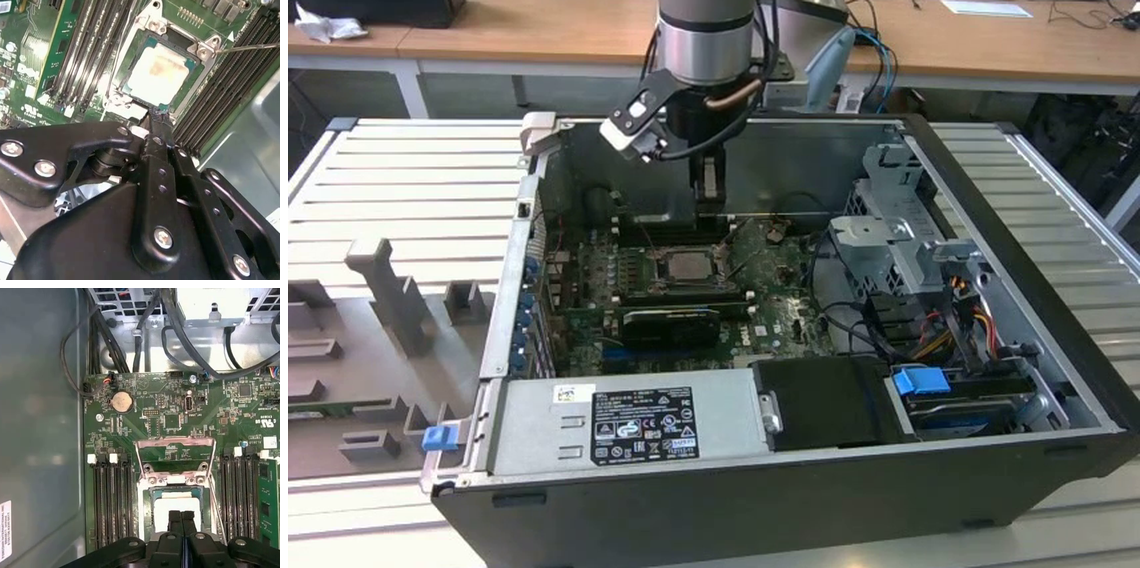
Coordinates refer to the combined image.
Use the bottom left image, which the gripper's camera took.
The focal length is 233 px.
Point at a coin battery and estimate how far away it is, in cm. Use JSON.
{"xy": [122, 401], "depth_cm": 22.6}
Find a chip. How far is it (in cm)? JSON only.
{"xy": [158, 515], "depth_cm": 21.8}
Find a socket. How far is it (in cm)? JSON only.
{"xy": [146, 505], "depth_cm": 22.4}
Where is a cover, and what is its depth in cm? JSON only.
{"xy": [176, 442], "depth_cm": 21.8}
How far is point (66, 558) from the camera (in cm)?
19.2
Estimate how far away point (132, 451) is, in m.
0.229
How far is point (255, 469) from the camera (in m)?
0.221
